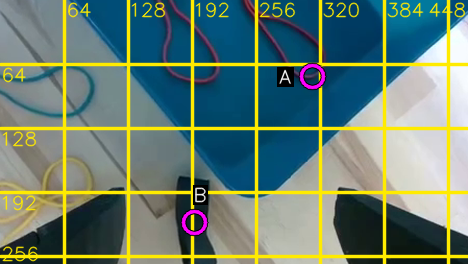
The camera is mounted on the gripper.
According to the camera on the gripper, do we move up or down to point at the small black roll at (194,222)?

down

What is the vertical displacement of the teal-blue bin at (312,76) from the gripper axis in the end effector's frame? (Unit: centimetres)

2.0 up

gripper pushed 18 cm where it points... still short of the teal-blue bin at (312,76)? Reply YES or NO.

NO

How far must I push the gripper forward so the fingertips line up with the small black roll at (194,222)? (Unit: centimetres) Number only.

8.8

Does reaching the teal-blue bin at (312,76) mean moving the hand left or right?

right

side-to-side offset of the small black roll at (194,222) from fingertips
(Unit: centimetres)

1.8 to the left

